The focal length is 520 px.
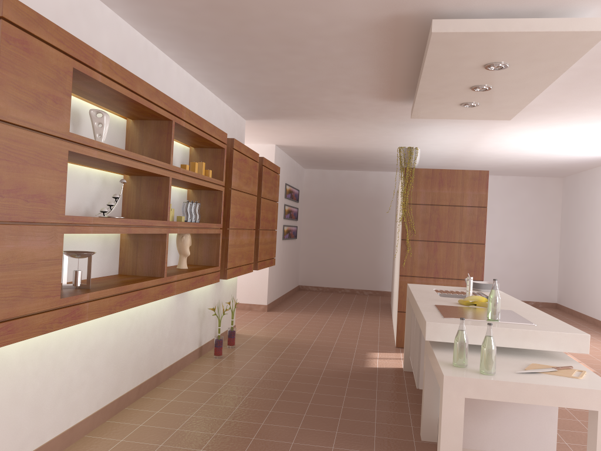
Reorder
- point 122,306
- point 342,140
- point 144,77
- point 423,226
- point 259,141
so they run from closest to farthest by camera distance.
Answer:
point 122,306
point 144,77
point 423,226
point 342,140
point 259,141

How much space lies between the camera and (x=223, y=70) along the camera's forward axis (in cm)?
417

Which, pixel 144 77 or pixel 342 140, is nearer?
pixel 144 77

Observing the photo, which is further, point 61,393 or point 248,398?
point 248,398

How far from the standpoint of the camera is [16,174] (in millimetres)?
1830

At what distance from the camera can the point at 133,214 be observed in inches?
125

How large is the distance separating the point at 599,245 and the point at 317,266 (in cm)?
505

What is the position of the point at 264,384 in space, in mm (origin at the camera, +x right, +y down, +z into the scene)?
(-290, 1275, 4179)

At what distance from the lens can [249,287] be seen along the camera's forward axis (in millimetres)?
7813

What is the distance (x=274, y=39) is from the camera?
342 centimetres

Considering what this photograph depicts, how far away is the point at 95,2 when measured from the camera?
2.92 metres

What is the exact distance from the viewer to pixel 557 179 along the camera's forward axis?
32.7 feet

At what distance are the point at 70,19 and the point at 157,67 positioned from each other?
41.2 inches

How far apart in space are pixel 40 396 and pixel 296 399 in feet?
5.98

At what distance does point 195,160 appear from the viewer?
421 cm

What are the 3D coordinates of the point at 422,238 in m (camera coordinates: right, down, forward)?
(1.35, 0.15, 5.75)

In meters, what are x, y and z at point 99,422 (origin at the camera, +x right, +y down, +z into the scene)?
(-1.22, 1.20, 3.17)

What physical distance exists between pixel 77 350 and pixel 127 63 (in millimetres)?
1777

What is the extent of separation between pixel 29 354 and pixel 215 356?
252cm

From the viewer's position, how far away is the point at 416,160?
5749 millimetres

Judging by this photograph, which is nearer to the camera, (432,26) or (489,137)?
(432,26)

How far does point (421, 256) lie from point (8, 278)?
4.58 metres

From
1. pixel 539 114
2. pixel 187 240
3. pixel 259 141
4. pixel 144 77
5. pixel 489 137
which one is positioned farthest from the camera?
pixel 259 141
